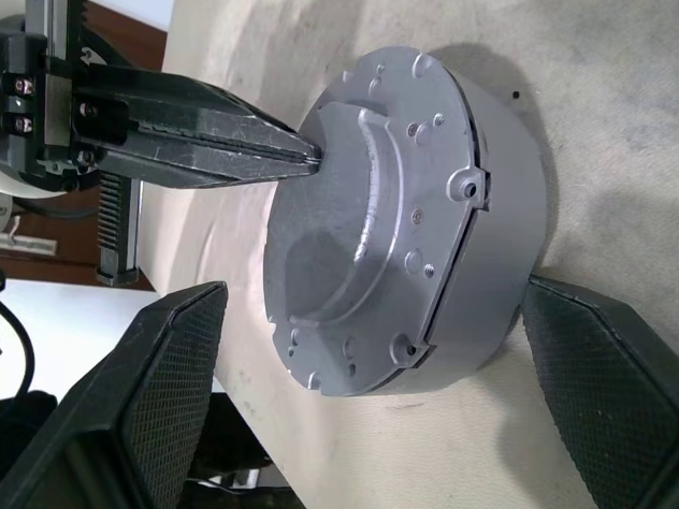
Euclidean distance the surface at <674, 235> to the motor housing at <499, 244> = 3.4 cm.
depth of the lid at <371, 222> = 9.9 cm.
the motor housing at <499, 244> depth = 8.6 cm.
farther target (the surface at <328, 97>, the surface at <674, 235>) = The surface at <328, 97>.
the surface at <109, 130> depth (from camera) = 12.6 cm.
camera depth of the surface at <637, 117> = 8.9 cm.
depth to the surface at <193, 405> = 7.9 cm.
